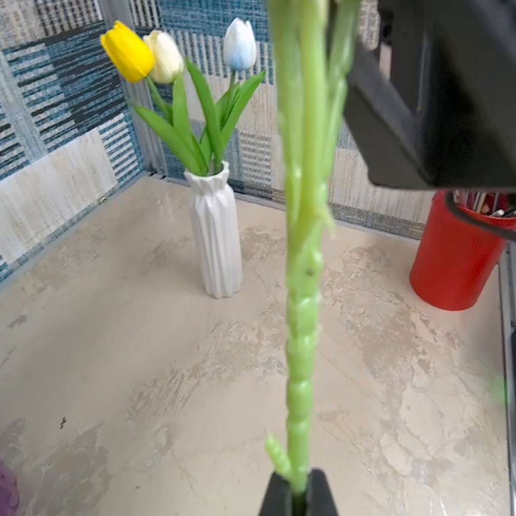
- object width the white vase near [213, 212]: 57 mm.
- width (the red cup near [460, 250]): 102 mm.
- spatial distance the large leaf near [187, 155] to the red cup near [460, 250]: 352 mm.
- the white vase near [213, 212] range from camera: 443 mm.
